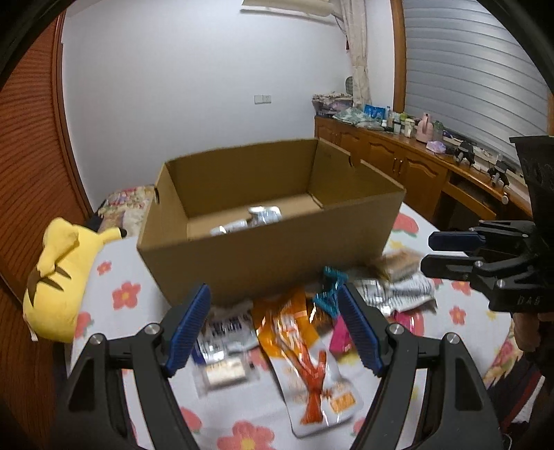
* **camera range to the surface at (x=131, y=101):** 1274 mm
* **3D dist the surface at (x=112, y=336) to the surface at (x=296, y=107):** 2263 mm
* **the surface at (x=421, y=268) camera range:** 133 mm
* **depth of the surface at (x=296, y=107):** 1920 mm
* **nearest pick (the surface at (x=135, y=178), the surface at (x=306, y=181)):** the surface at (x=306, y=181)
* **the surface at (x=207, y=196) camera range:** 387 mm
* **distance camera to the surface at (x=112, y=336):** 193 mm
